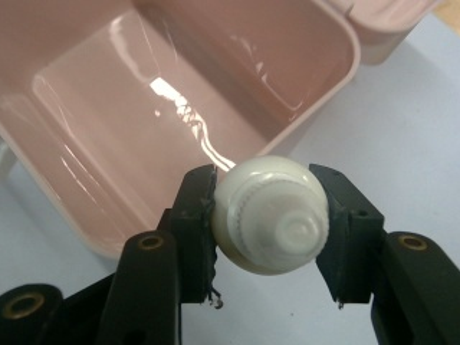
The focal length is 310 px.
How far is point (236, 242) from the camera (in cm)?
7.9
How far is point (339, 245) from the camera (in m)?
0.077
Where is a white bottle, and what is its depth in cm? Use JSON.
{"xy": [270, 213], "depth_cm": 7.4}
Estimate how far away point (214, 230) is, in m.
0.083
